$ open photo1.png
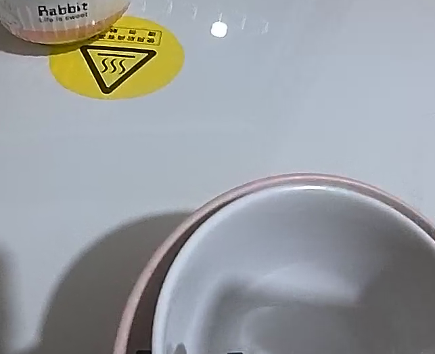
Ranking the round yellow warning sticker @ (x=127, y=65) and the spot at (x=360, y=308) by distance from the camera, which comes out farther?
the round yellow warning sticker @ (x=127, y=65)
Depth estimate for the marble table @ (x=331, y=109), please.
around 301 millimetres
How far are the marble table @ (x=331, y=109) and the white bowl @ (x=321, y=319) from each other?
around 183 millimetres
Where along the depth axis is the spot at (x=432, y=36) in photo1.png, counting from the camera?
around 419 millimetres
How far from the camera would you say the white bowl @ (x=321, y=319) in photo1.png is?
around 160 millimetres
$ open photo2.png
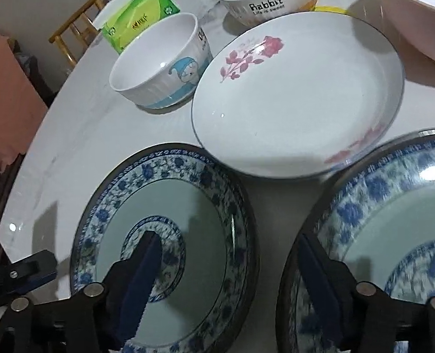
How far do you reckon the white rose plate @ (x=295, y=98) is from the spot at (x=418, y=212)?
around 135 millimetres
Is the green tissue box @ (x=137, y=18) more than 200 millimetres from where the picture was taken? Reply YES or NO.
YES
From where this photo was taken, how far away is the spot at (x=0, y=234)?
around 444 millimetres
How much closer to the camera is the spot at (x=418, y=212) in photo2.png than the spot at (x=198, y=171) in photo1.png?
120 millimetres
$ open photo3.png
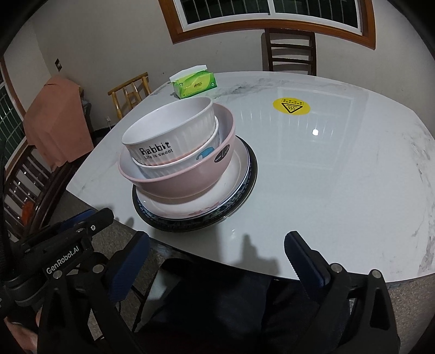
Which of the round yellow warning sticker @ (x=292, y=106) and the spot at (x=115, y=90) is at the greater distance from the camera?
the spot at (x=115, y=90)
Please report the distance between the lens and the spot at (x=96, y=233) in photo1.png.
around 211 millimetres
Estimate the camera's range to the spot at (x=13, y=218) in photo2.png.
around 423 millimetres
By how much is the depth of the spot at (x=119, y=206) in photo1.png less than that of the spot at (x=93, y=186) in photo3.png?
112 millimetres
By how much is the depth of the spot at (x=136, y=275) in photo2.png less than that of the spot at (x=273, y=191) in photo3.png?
139 millimetres
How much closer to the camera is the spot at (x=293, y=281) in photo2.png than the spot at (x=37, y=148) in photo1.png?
98 millimetres
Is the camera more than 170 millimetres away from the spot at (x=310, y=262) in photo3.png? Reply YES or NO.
NO
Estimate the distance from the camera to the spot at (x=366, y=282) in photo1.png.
around 154 millimetres
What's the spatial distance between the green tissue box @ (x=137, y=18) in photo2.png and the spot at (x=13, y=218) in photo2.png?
around 448 millimetres
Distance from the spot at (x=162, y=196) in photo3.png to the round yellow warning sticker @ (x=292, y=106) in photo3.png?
around 369 millimetres
